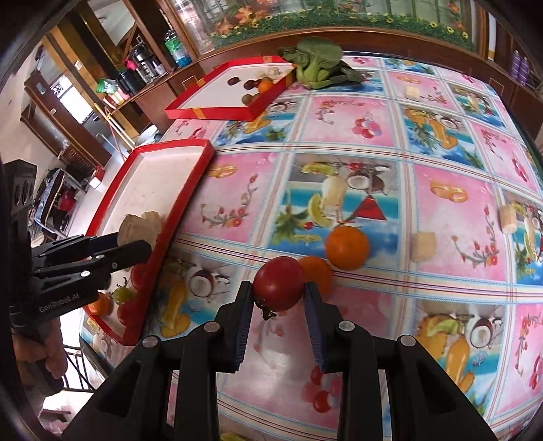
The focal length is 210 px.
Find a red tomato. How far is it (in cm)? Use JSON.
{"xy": [278, 284], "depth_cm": 10.9}
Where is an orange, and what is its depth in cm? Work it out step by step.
Position in the image: (345, 245)
Opposite edges: (334, 266), (358, 229)
Span in pixels = √((358 - 334)² + (266 - 229)²) = 44 px
Real span ≈ 3.5 cm
Distance from the camera = focal length × real span / span in pixels = 210 × 3.5 / 44 = 16.7 cm
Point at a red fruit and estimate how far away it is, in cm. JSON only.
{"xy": [321, 404], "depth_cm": 12.5}
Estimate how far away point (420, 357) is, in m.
0.05
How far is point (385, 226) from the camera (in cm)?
17.9
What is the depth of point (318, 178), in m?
0.22
